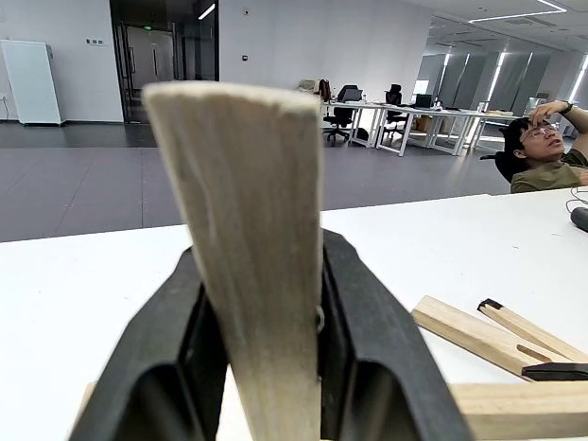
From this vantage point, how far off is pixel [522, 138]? That's 107.6 cm.
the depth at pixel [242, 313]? About 6.2 cm.
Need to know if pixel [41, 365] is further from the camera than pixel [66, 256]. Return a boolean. false
